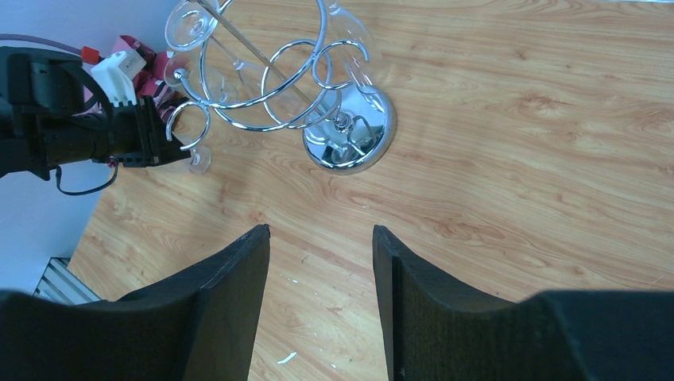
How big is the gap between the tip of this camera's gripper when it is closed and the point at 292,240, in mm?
381

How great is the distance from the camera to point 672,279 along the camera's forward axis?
1.115 feet

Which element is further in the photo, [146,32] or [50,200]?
[146,32]

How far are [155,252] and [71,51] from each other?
42.6cm

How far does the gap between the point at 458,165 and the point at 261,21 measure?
0.474m

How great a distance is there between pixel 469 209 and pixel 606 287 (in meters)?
0.160

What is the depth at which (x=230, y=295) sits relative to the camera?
91 millimetres

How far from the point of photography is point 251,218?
1.841ft

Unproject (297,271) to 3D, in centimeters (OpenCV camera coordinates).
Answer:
(-5.3, 12.2, 50.6)

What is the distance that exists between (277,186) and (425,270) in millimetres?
476

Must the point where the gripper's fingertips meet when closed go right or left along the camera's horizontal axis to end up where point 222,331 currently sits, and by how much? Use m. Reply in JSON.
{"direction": "left", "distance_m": 0.022}

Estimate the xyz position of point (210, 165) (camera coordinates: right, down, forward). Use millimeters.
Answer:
(-226, -42, 626)

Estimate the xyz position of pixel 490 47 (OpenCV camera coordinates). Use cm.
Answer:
(21.6, -19.6, 46.9)

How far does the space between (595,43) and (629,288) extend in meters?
0.291

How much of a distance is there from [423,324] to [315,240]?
0.447m

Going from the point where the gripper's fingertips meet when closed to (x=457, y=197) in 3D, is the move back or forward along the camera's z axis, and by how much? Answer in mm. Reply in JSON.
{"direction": "forward", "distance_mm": 291}

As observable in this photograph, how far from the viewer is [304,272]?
1.645 ft

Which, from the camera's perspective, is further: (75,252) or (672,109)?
(75,252)

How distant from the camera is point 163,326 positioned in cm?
5.7

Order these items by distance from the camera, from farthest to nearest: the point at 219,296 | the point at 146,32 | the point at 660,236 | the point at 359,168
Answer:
the point at 146,32, the point at 359,168, the point at 660,236, the point at 219,296

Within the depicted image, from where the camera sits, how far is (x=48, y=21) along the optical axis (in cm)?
61.7

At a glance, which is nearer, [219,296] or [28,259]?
[219,296]

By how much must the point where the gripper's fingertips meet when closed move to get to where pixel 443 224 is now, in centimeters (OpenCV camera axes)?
(14.8, 2.6, 29.0)

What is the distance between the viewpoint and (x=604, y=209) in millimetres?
375

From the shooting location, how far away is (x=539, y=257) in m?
0.389

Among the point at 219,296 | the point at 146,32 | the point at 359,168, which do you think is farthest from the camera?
the point at 146,32

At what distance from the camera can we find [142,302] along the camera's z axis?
68 millimetres
